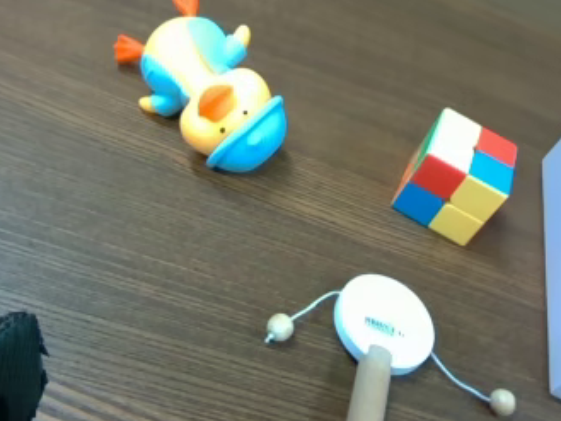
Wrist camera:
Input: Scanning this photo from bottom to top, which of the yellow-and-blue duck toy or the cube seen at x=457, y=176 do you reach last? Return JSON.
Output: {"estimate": "the yellow-and-blue duck toy"}
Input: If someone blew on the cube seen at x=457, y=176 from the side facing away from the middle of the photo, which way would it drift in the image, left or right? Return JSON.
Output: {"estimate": "left"}
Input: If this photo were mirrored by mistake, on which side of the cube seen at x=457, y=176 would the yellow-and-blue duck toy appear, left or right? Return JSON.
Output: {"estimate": "right"}
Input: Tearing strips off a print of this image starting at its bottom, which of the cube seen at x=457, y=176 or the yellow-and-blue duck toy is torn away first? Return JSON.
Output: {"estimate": "the cube"}
